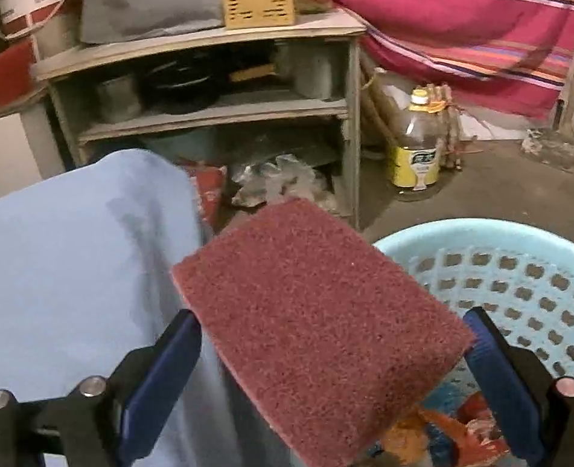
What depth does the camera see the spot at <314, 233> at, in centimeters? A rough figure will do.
12 cm

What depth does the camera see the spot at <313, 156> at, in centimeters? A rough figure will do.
103 cm

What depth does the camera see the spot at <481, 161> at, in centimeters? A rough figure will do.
123 cm

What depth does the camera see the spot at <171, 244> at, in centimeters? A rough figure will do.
31 cm

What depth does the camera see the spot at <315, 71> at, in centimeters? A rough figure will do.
78 cm

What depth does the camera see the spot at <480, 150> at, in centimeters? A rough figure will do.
129 cm

